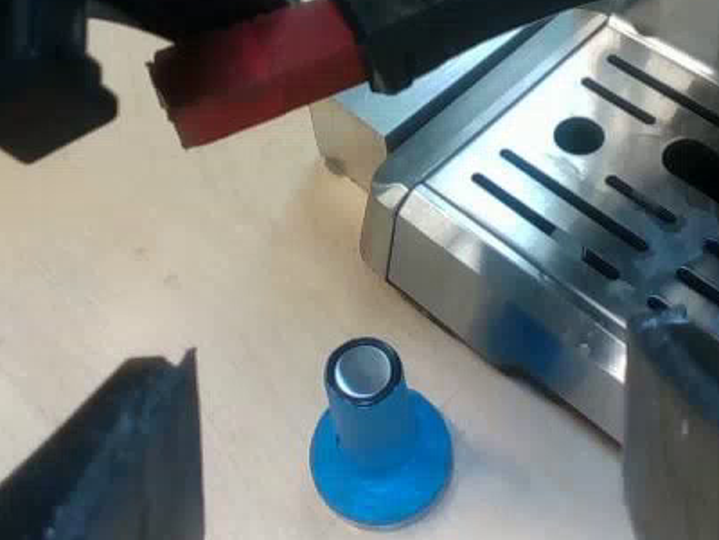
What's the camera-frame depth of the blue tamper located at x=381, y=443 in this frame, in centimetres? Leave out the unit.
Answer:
35.7
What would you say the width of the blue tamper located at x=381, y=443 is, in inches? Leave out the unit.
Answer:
1.9
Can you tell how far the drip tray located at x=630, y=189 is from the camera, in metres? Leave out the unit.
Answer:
0.393
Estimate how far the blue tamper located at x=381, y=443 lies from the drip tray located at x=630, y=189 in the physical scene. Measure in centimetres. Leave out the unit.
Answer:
12.6
